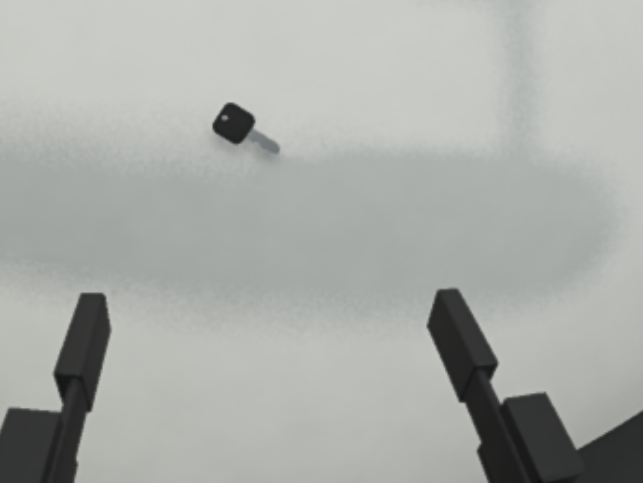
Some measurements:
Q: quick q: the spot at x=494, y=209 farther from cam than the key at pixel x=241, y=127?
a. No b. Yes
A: b. Yes
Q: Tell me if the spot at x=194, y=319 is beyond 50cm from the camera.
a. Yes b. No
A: b. No
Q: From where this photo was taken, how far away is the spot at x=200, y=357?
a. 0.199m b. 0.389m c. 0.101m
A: b. 0.389m
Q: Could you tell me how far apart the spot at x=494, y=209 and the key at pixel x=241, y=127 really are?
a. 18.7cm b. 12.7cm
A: a. 18.7cm
